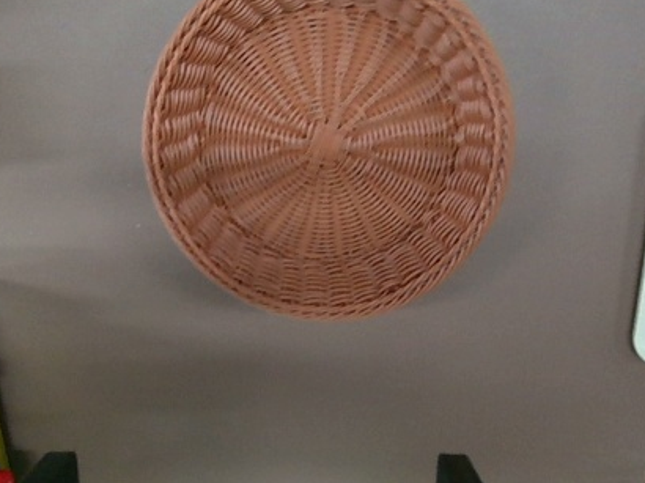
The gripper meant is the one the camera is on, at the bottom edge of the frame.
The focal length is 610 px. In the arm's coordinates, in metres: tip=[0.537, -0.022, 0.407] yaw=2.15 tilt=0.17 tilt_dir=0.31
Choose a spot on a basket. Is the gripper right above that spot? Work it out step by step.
Basket: at (331, 131)
Spot straight below the gripper: (311, 181)
Error right in the picture: about 0.017 m
Error up in the picture: about 0.043 m
Picture right, in the arm's axes = (cos(yaw), sin(yaw)) = (cos(2.15), sin(2.15)) = (-0.547, 0.837)
Picture up, in the arm's axes = (-sin(yaw), cos(yaw)) = (-0.837, -0.547)
Move = error right * picture right + error up * picture up = 0.017 * (-0.547, 0.837) + 0.043 * (-0.837, -0.547) = (-0.045, -0.009) m
New position = tip + move = (0.537, -0.022) + (-0.045, -0.009) = (0.492, -0.031) m
Length of the move = sqrt((-0.045)^2 + (-0.009)^2) = 0.046 m
Lined up (within 0.02 m)? 0.046 >= 0.02, so no
